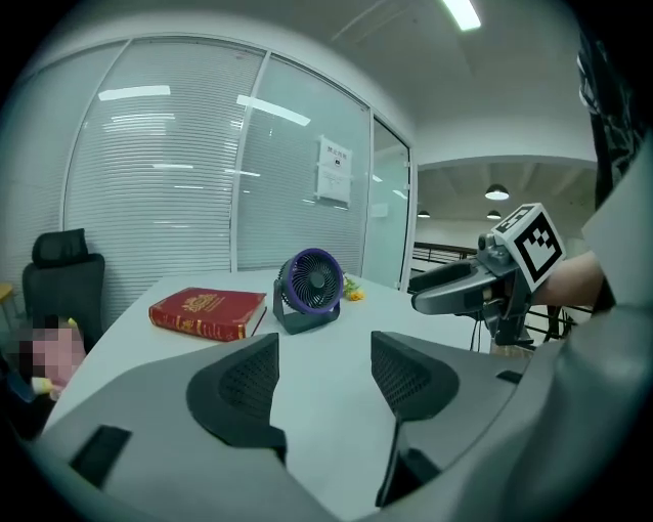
closest to cam between the spot at pixel 229,336 and the spot at pixel 352,314?
the spot at pixel 229,336

what is distance of the spot at pixel 313,237 to the camera
111.9 centimeters

Give me the range from the camera to the spot at pixel 379,175.
152.1 centimeters

Along the optical axis, what's the offset from the spot at pixel 278,286 to the spot at pixel 406,187?
159.8 centimeters

How far back from the lens is the spot at pixel 444,155?
162.9 centimeters

distance from the spot at pixel 444,155 to the spot at pixel 352,314?
261.4 centimeters

